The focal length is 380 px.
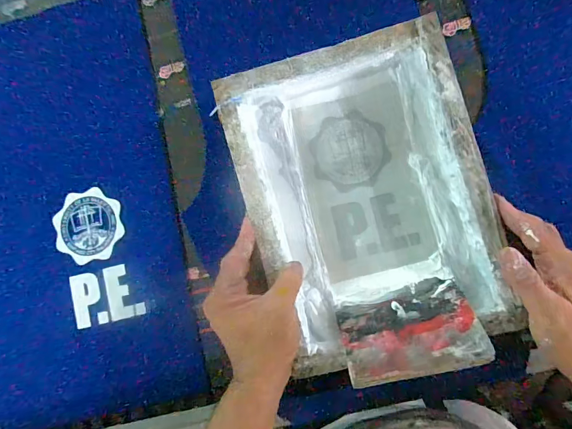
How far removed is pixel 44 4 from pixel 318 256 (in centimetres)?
50.2

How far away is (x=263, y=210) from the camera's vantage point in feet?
1.28

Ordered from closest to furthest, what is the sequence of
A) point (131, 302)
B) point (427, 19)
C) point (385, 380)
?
point (385, 380) < point (427, 19) < point (131, 302)

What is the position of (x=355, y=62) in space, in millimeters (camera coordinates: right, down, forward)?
(73, -161, 389)

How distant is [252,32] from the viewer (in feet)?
1.58

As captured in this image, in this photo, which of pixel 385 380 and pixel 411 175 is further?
pixel 411 175

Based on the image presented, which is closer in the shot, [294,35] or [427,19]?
[427,19]

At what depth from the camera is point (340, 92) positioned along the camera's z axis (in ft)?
1.36

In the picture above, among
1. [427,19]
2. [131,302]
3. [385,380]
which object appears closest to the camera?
[385,380]

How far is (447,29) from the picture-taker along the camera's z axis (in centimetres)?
42.6

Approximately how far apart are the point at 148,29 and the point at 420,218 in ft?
1.34

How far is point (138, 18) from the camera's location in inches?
19.11

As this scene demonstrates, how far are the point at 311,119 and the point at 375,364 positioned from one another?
264 millimetres

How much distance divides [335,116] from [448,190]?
0.489 feet

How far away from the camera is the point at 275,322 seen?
13.56 inches

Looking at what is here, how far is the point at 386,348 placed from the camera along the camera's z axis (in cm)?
34.0

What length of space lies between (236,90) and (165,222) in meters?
0.19

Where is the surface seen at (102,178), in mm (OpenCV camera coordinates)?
(-226, -45, 477)

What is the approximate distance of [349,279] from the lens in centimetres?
41.3

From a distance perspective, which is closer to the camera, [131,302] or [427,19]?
[427,19]

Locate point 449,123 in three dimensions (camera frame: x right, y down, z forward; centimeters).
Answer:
(16.3, -9.1, 36.4)

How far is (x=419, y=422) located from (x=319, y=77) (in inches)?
14.62

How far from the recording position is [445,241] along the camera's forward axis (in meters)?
0.40
